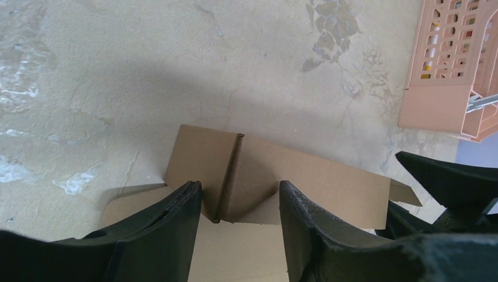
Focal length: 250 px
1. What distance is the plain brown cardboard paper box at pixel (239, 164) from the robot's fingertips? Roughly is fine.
2 centimetres
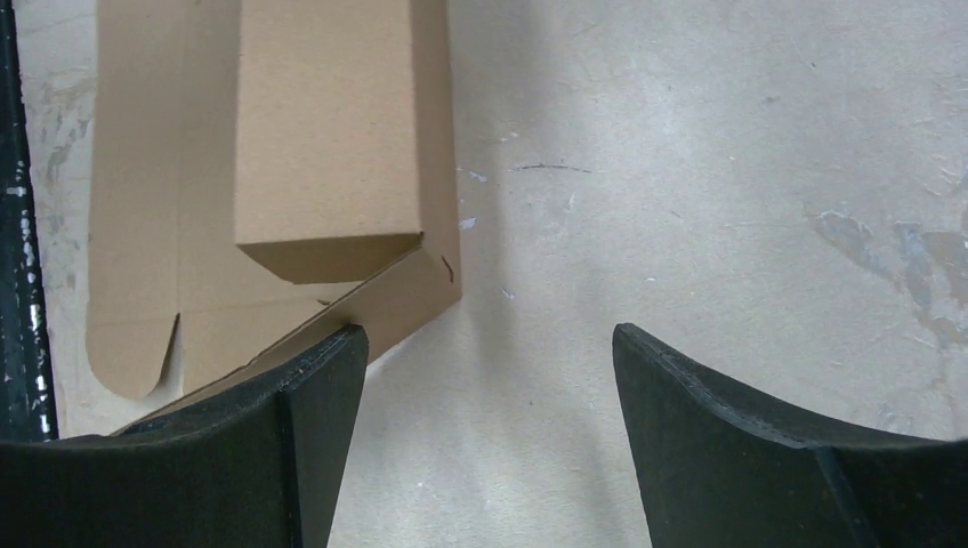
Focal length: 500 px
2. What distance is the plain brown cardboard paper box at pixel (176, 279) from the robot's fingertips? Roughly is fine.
19 centimetres
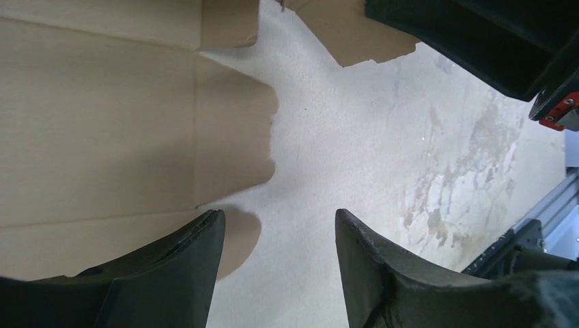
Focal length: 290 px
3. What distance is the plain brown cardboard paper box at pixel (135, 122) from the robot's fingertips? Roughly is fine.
9 centimetres
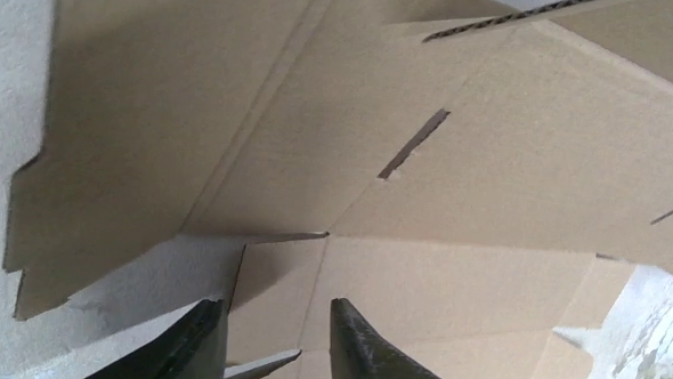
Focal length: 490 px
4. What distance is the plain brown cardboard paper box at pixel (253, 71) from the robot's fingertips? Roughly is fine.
7 centimetres
